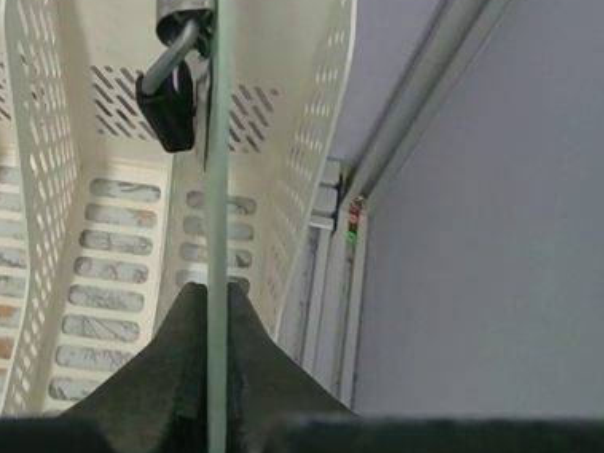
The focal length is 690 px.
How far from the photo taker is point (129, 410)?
7.8cm

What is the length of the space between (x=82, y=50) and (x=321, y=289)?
0.289 meters

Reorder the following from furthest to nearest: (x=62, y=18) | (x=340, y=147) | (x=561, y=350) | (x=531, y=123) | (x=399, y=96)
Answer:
(x=340, y=147), (x=399, y=96), (x=62, y=18), (x=531, y=123), (x=561, y=350)

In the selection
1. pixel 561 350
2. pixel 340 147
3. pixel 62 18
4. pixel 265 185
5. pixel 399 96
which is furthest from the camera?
pixel 340 147

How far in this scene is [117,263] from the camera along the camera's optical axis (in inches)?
20.74

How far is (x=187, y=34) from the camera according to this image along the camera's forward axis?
0.331ft

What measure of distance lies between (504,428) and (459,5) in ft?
1.410

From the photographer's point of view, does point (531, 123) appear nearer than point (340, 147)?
Yes

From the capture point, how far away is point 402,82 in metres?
0.512

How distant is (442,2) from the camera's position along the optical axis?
449 mm

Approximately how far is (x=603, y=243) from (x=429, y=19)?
24.7 cm

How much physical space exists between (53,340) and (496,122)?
336 mm

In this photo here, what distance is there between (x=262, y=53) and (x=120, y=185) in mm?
192

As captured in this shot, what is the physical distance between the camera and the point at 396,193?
582 mm

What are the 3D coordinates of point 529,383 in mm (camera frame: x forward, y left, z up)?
(301, -93, -65)

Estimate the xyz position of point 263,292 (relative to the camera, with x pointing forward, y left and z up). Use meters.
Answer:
(0.476, 0.028, -0.045)

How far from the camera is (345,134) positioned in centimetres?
59.2

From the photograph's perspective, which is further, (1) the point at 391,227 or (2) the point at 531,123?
(1) the point at 391,227

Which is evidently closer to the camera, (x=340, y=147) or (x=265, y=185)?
(x=265, y=185)

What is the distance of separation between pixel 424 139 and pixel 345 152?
0.104 m

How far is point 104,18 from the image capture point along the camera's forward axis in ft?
1.321

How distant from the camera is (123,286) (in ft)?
1.707

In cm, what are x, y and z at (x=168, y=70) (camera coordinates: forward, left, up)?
(9.9, 2.0, 2.3)
